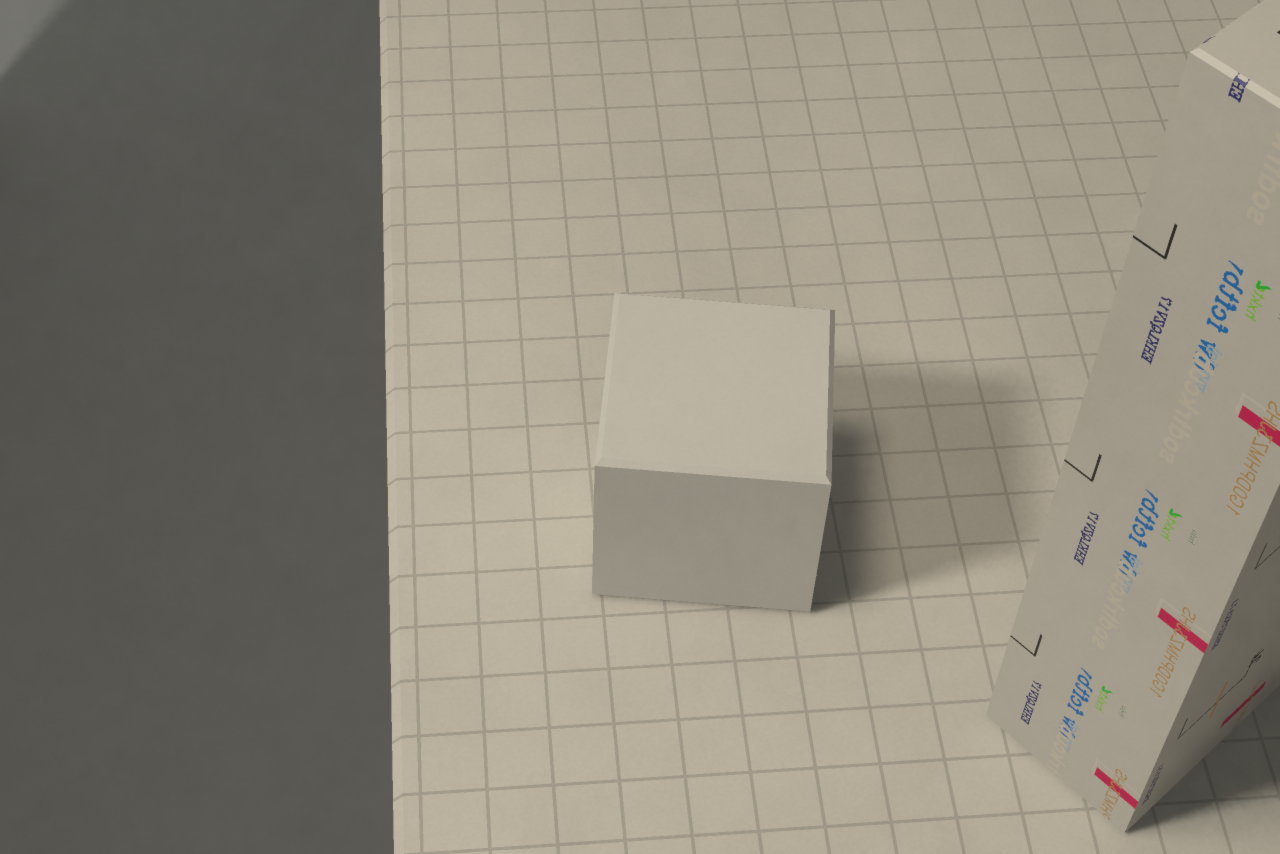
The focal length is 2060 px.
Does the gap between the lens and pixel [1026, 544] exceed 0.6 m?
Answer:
no
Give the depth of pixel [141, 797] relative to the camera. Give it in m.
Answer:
1.260 m
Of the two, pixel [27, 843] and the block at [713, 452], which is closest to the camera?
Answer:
the block at [713, 452]
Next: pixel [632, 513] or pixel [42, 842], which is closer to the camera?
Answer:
pixel [632, 513]
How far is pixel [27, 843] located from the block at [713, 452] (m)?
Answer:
0.956 m
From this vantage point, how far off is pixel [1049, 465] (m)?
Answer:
0.457 m
